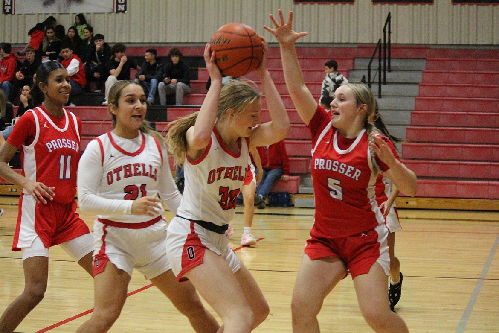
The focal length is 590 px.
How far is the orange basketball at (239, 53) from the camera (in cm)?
283.8
